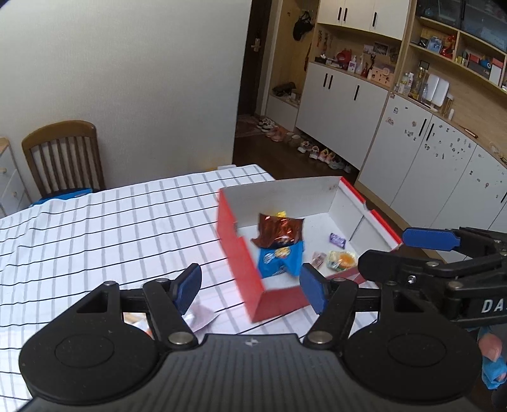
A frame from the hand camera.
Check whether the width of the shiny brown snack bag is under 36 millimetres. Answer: No
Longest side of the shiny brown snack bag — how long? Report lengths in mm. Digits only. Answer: 80
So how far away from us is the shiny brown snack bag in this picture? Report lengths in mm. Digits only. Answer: 423
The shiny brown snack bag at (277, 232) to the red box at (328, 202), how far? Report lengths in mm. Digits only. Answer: 191
